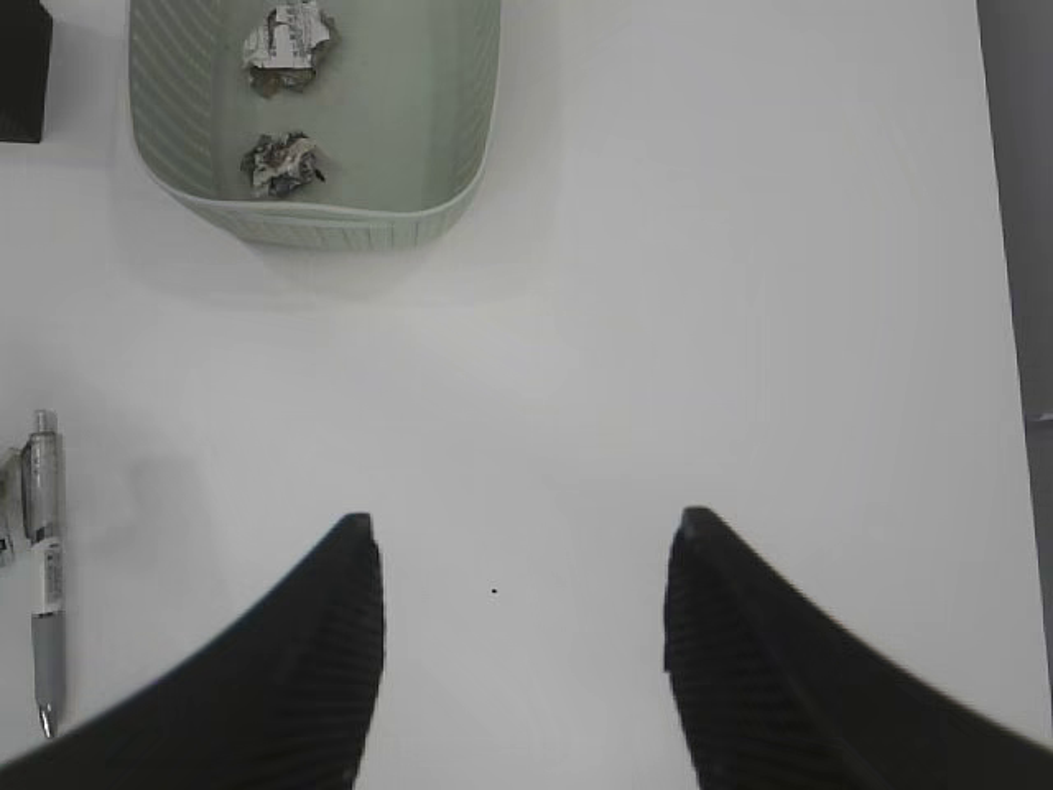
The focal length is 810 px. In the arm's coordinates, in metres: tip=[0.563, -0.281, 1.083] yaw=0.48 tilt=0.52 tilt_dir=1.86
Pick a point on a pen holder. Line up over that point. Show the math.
Pen holder: at (27, 25)
Where the gripper would land: (447, 462)
Offset right in the picture ≈ -0.209 m
Offset up in the picture ≈ 0.219 m
Picture right, in the arm's axes = (cos(yaw), sin(yaw)) = (cos(0.48), sin(0.48)) = (0.887, 0.462)
Picture up, in the arm's axes = (-sin(yaw), cos(yaw)) = (-0.462, 0.887)
Move = offset right * picture right + offset up * picture up = -0.209 * (0.887, 0.462) + 0.219 * (-0.462, 0.887) = (-0.287, 0.098) m
Target = tip + move = (0.563, -0.281) + (-0.287, 0.098) = (0.276, -0.183) m
Distance to move = sqrt((-0.287)^2 + 0.098^2) = 0.303 m
Lined up already (within 0.02 m)? 0.303 >= 0.02, so no
